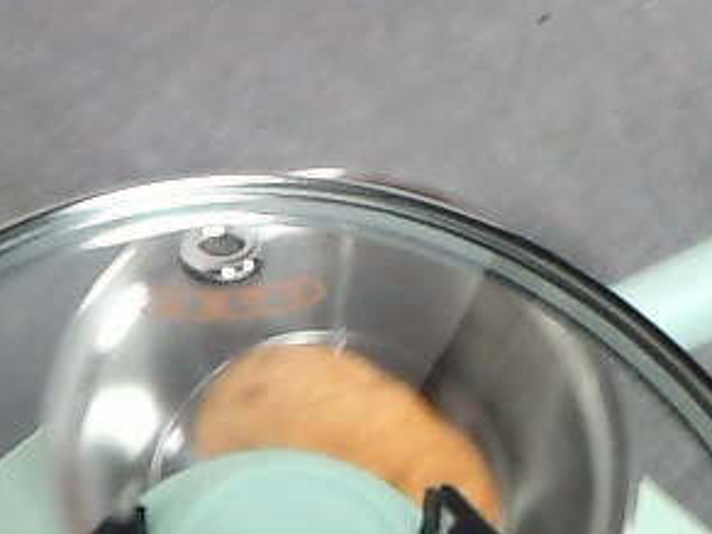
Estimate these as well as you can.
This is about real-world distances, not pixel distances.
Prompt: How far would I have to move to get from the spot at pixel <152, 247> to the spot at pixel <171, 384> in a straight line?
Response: About 2.2 centimetres apart.

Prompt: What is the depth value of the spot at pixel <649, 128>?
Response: Somewhere near 54.1 centimetres.

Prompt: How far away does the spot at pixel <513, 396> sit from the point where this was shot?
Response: Looks like 17.3 centimetres.

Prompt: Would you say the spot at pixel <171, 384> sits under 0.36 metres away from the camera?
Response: Yep

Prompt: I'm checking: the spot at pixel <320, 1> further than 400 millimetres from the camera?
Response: Yep

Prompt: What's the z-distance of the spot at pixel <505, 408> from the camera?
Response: The camera is 17.2 centimetres from the spot at pixel <505, 408>.

